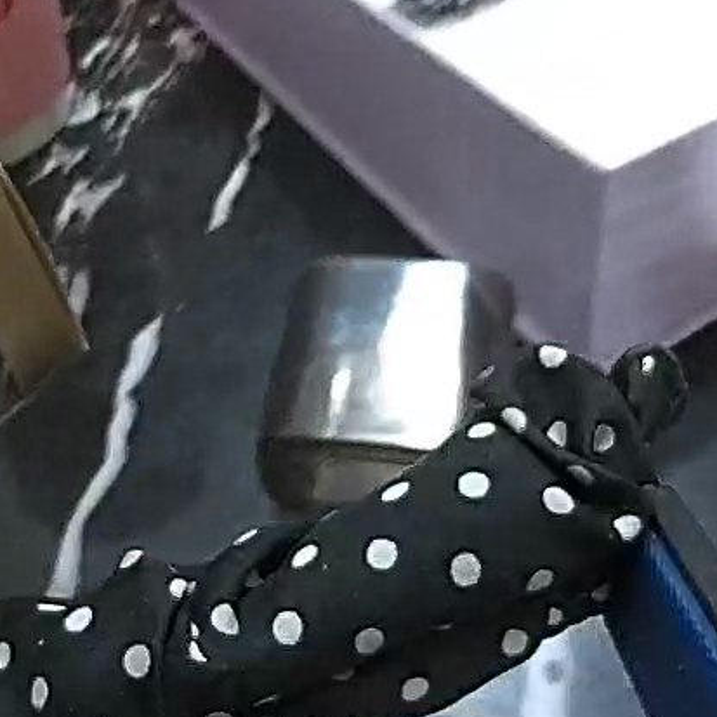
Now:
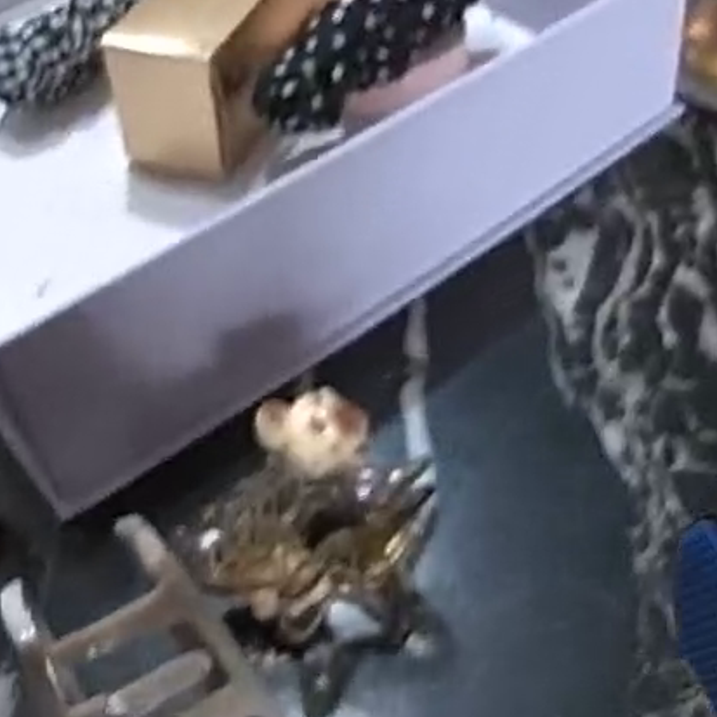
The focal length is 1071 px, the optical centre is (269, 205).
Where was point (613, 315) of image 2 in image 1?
out of view
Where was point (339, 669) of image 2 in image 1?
out of view
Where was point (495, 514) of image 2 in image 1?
out of view
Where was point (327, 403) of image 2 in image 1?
out of view
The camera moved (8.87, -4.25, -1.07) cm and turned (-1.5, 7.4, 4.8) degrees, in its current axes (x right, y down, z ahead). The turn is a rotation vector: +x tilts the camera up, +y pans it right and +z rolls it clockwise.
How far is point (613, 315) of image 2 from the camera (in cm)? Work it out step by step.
Match in image 1: out of view, so can't triangulate
Depth ≈ 26.4 cm
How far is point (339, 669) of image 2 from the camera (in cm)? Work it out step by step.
Match in image 1: out of view, so can't triangulate
Depth ≈ 20.4 cm
